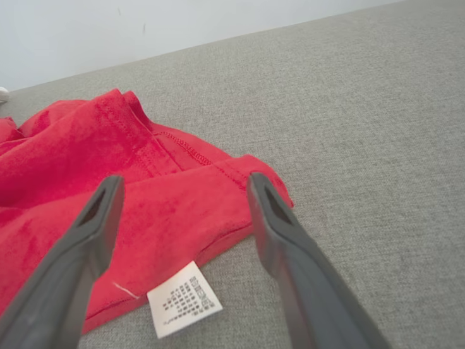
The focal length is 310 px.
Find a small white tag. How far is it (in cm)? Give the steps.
Position in the image: (182, 299)
Edge pixels: (151, 312), (208, 284)
Apparent size = sqrt((208 - 151)**2 + (312 - 284)**2) = 64 px
Actual size ~ 2.9 cm
Depth = focal length * actual size / apparent size = 310 * 2.9 / 64 = 14.0 cm
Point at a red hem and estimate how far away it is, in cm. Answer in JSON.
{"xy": [196, 208], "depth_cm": 16.5}
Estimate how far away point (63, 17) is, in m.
0.548
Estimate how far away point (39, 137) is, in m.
0.199
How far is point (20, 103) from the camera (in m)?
0.374
